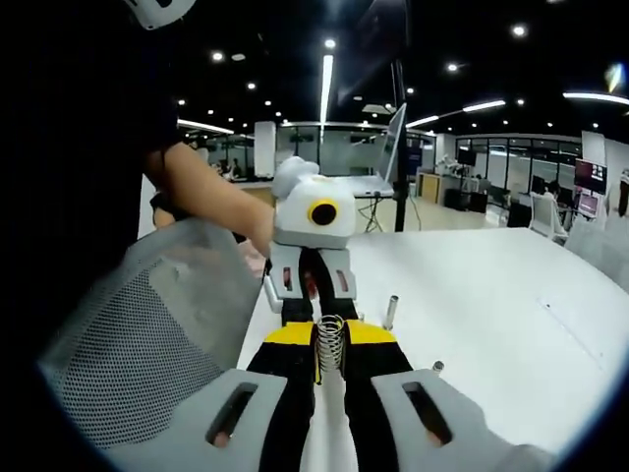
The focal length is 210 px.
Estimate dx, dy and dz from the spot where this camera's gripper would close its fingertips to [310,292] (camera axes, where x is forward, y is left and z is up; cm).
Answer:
(10.5, 2.0, -0.7)

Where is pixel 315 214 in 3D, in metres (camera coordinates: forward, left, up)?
(0.176, 0.007, 0.014)

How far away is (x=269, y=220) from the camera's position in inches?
9.58

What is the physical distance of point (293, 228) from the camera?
18.2cm

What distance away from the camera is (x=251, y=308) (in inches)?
12.84

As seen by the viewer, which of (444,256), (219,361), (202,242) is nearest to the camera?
(219,361)

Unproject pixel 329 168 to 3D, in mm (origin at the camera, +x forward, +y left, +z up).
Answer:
(5728, -172, 1796)

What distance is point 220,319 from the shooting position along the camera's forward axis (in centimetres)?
25.1

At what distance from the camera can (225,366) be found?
209 mm

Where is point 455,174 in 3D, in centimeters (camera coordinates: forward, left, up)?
(460.6, -351.7, 153.0)

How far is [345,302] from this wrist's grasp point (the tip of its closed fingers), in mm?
49

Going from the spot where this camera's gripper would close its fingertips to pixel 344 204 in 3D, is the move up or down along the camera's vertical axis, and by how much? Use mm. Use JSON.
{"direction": "up", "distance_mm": 86}

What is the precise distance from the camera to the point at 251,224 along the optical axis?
0.828 ft

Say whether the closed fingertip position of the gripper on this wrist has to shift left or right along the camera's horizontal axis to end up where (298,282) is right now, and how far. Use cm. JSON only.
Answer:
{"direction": "left", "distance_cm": 2.6}

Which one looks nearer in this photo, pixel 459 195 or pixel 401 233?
pixel 401 233

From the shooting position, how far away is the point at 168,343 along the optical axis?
15.3cm

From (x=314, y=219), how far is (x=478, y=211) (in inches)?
227.26

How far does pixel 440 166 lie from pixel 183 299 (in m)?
6.171

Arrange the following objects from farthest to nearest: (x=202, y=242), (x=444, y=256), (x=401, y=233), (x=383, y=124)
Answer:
(x=383, y=124), (x=401, y=233), (x=444, y=256), (x=202, y=242)

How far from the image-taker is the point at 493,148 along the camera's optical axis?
4.109 meters

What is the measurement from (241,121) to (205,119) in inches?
43.25

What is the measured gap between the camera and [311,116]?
5301mm

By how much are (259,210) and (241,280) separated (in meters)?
0.154

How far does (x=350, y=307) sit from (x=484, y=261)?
50.4 centimetres

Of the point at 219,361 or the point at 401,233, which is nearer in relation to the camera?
the point at 219,361

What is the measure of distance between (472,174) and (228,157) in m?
7.316
